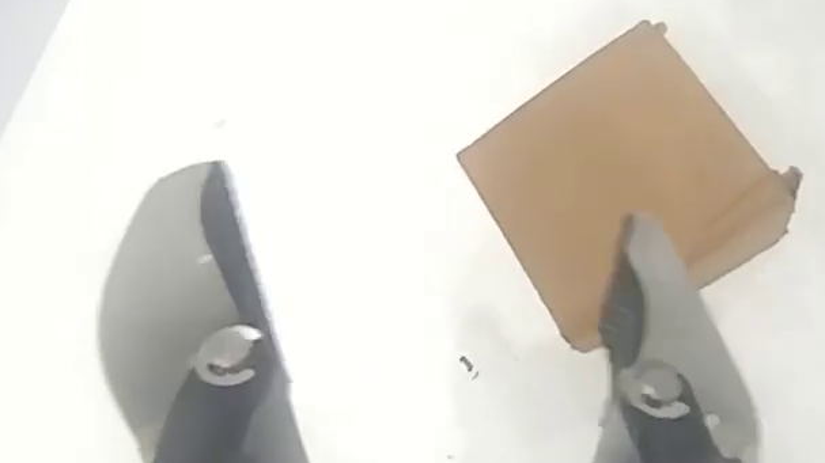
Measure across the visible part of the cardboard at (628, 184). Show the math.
True span ≈ 8.1 cm
Edge pixels: (518, 258), (729, 117)
Span in pixels = √((729 - 518)² + (258 - 117)²) = 254 px
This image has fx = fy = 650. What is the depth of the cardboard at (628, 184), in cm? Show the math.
Distance from the camera = focal length · true span / span in pixels = 650 · 8.1 / 254 = 20.7 cm
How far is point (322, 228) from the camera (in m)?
0.35
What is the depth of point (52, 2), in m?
1.62
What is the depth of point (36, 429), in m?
0.41
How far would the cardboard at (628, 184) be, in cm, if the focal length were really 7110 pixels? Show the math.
Distance from the camera = focal length · true span / span in pixels = 7110 · 8.1 / 254 = 226.7 cm
